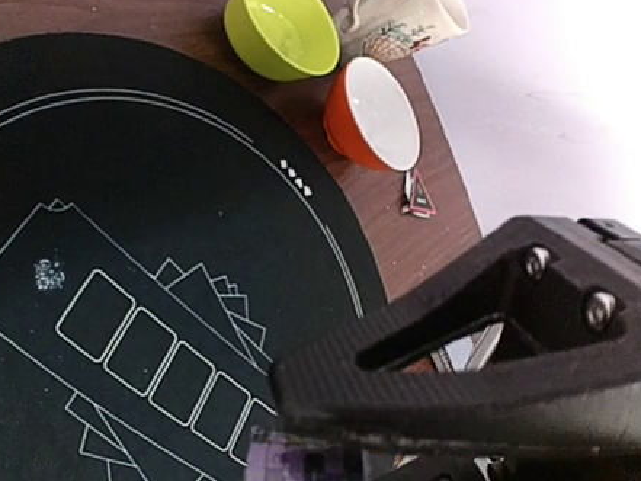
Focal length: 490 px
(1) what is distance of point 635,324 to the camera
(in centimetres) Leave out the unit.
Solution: 7.5
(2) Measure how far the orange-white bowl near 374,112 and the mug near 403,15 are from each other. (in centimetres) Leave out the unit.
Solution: 10.4
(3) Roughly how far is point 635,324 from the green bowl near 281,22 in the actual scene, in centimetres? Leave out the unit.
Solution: 42.5
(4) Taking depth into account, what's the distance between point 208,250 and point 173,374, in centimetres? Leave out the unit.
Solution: 8.9
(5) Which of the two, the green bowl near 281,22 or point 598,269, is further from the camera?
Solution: green bowl near 281,22
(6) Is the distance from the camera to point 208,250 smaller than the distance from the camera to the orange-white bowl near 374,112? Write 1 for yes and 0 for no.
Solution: 1
